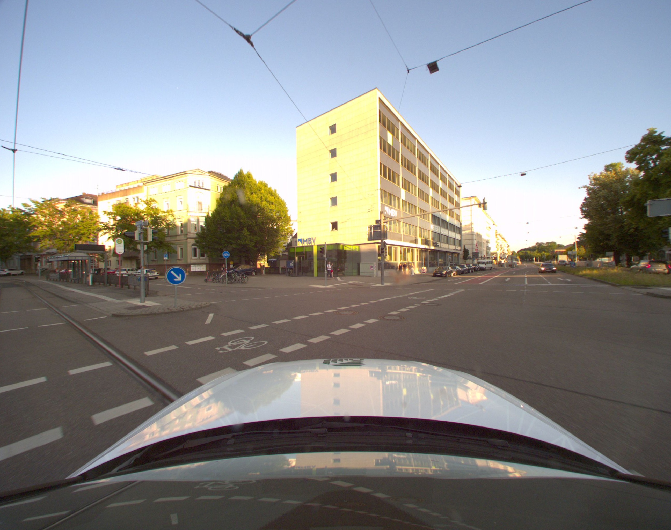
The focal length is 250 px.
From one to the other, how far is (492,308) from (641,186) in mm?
37801

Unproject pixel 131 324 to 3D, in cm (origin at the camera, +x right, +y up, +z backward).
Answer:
(-574, -165, -692)

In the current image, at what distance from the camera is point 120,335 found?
5795mm

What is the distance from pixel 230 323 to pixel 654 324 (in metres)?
10.3

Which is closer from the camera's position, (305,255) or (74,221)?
(305,255)

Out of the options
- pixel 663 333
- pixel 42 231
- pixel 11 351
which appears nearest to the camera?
pixel 11 351

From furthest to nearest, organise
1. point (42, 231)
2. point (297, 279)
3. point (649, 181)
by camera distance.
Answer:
point (42, 231) > point (649, 181) > point (297, 279)

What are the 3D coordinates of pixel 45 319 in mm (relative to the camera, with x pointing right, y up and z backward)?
(-9324, -1754, -7944)

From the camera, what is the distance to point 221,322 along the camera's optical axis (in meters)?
6.84

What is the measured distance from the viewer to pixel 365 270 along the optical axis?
3123cm

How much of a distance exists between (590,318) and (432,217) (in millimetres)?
43938

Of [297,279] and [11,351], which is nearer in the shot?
[11,351]

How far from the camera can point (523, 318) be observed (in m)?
6.64

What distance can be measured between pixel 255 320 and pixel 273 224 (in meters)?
30.8

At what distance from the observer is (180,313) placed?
8.48 m

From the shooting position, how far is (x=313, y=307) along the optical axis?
30.4 feet

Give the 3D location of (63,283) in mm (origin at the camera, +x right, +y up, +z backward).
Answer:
(-28444, -2028, -25796)

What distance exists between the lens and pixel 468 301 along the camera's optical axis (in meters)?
10.2

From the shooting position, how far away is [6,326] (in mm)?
7105

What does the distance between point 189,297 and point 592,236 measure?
75081mm

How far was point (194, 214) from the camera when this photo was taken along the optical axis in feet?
125

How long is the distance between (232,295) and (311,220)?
24.8 meters

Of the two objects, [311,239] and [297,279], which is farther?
[311,239]
